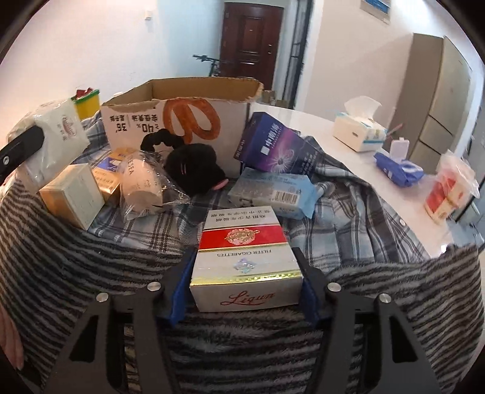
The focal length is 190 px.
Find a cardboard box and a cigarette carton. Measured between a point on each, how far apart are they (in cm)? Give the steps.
Cardboard box: pixel (182, 112), depth ~ 16.9 cm
Cigarette carton: pixel (245, 251), depth ~ 10.1 cm
Offset across the image ~ 13.6 cm
Depth offset = 16.9 - 10.1 = 6.8 cm
Distance = sqrt(offset across the image**2 + depth offset**2) = sqrt(13.6**2 + 6.8**2) = 15.2 cm
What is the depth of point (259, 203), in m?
0.163
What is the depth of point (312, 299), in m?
0.070
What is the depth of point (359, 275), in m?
0.103
